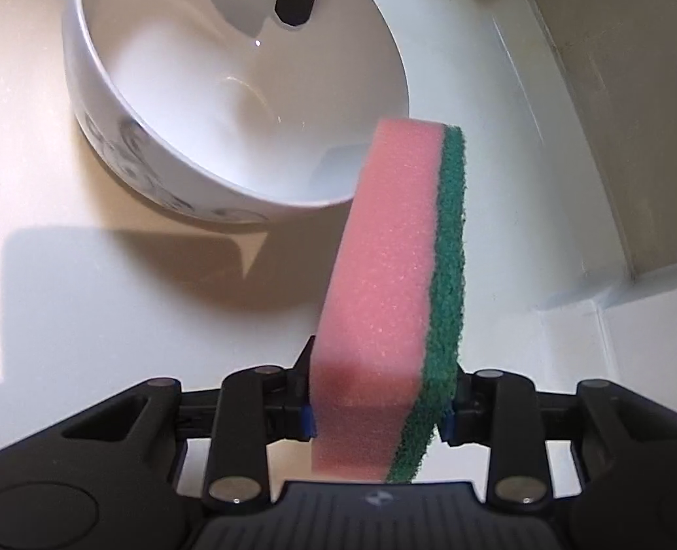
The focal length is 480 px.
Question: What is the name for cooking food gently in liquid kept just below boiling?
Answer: Simmering.

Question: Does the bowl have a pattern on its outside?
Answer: Yes, a grey pattern.

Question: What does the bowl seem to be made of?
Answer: The bowl seems to be made of glazed ceramic.

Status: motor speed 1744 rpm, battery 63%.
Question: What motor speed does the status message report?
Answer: The reported motor speed is 1744 rpm.

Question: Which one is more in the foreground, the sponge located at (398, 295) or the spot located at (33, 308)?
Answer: sponge

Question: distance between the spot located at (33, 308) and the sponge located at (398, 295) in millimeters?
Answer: 143

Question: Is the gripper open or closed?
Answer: The gripper is closed around a pink and green sponge.

